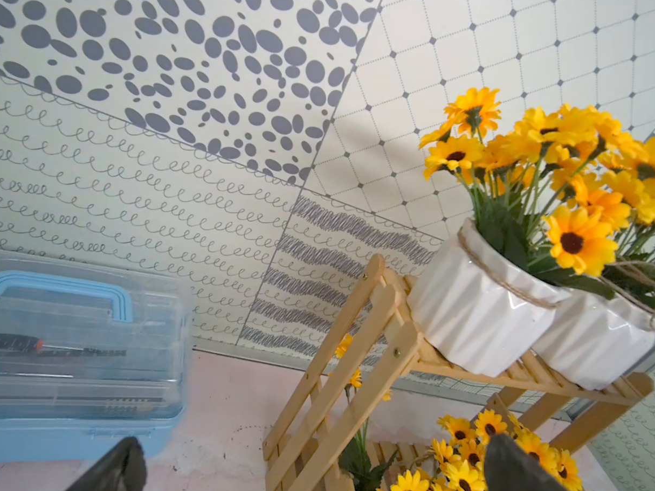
How deep is the white ribbed sunflower pot near (481, 305) relative to the fingertips, in the gripper's pointing direction, in cm? No need to be exact. Use a full sentence.
Counting only the direction the gripper points, the white ribbed sunflower pot near (481, 305) is ahead of the jaw tips by 14 cm.
Figure out whether the white ribbed sunflower pot near (481, 305) lies left or right of the hand. Use a full sentence.
The white ribbed sunflower pot near (481, 305) is positioned to the gripper's right.
